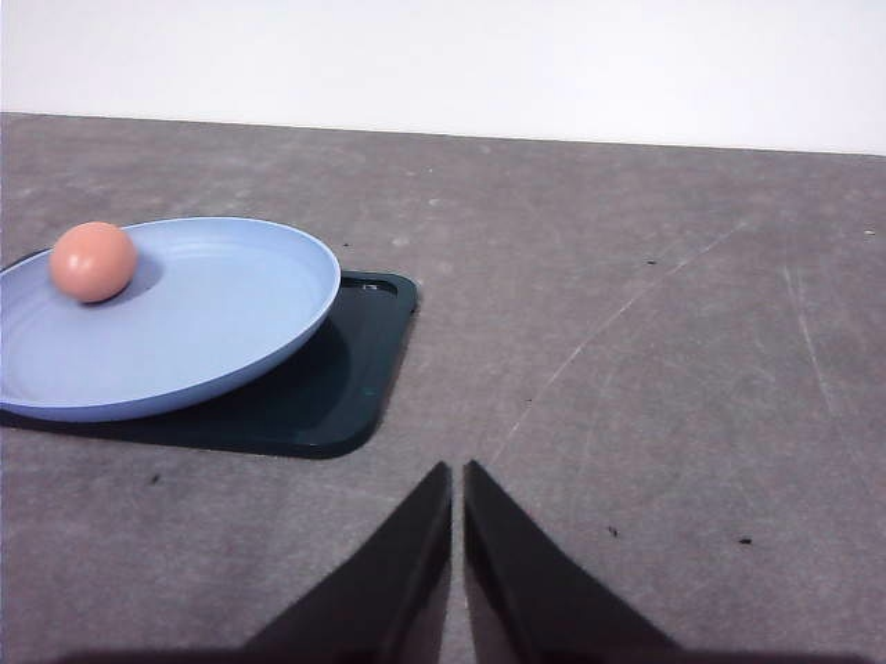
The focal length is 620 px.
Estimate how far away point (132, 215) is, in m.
0.506
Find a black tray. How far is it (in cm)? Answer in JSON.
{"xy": [314, 408], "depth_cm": 30.8}
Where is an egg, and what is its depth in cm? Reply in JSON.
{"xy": [93, 259], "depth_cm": 35.9}
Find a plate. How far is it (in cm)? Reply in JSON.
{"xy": [226, 296], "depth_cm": 38.4}
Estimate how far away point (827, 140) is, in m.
0.685
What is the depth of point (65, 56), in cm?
70.9
